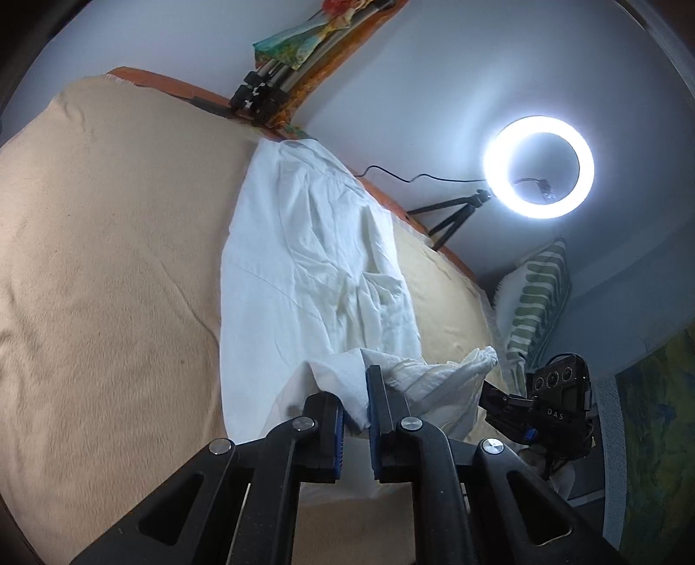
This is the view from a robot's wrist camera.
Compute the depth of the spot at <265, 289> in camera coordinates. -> 21.4 centimetres
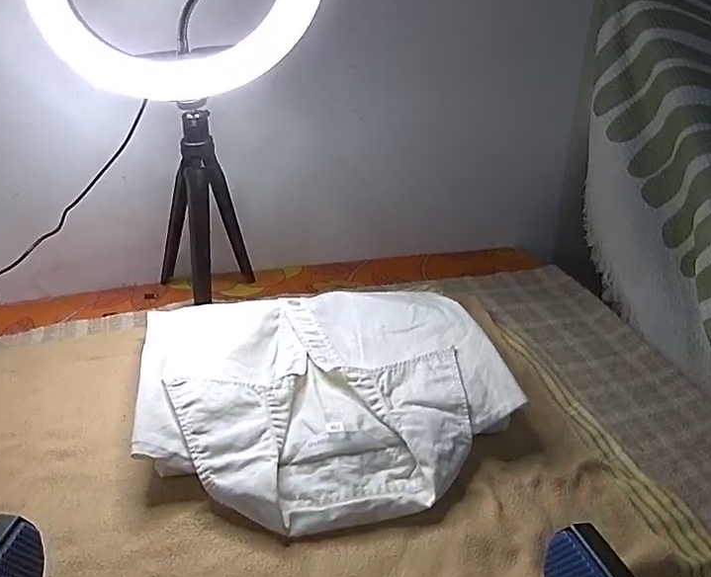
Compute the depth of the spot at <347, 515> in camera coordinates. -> 35.6 centimetres
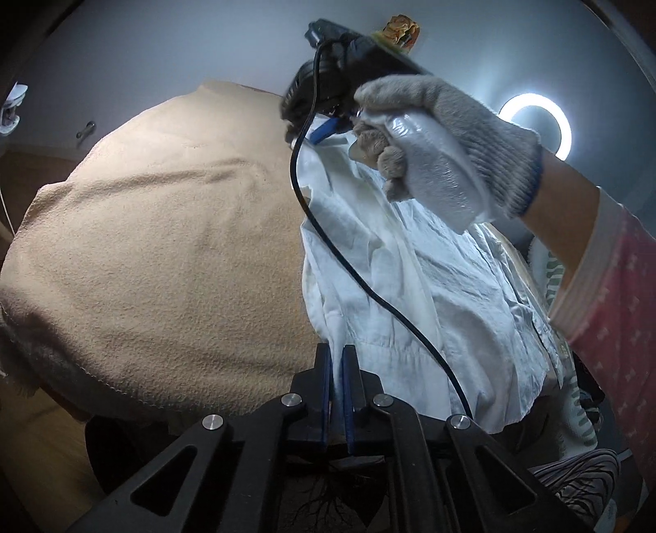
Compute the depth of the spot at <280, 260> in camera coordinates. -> 16.7 centimetres
